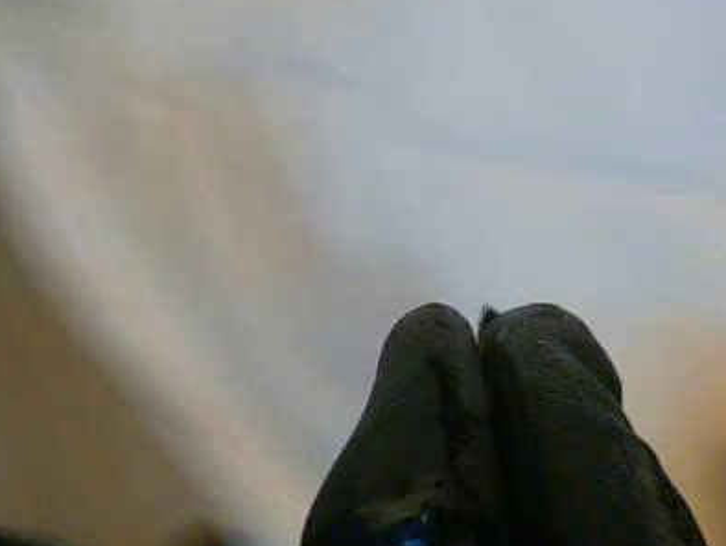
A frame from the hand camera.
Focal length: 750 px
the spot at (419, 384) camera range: 7 cm.
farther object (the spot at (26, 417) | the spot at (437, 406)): The spot at (26, 417).
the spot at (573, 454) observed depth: 6 cm.
